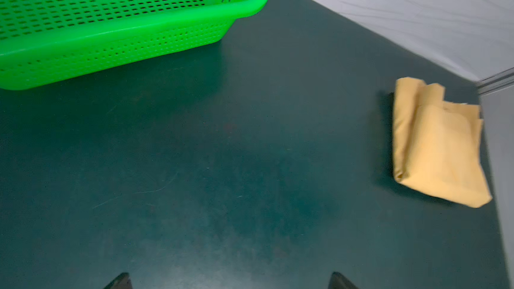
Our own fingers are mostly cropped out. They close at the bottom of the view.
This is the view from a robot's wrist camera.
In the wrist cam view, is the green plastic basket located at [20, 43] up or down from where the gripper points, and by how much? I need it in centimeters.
Up: 10.2 cm
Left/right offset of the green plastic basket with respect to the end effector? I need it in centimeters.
Left: 16.3 cm
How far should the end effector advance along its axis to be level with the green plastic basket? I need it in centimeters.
12.5 cm
